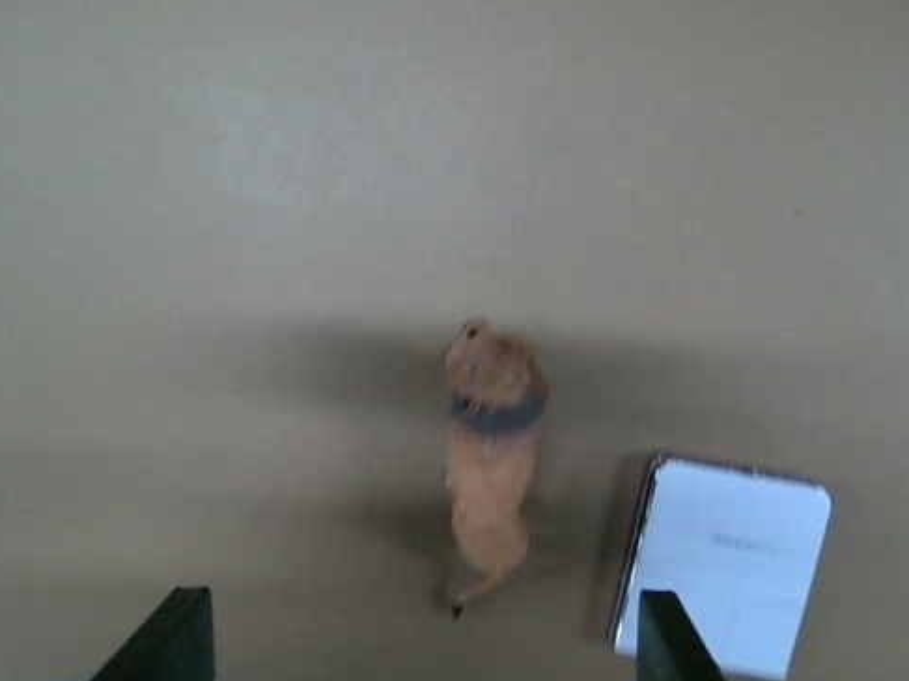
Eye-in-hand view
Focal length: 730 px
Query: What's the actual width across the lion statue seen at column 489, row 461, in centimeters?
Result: 3.0cm or so.
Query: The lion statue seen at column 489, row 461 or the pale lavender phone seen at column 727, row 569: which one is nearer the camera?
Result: The lion statue, it seems.
